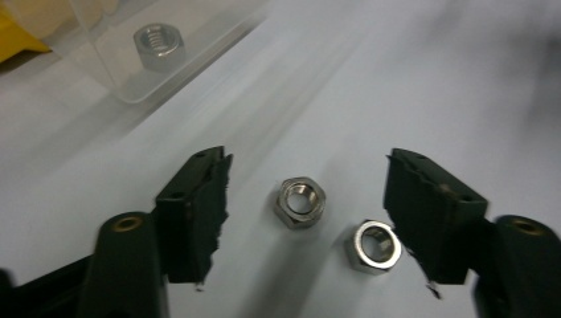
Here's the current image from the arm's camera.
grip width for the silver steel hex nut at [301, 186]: 0.9 inches.
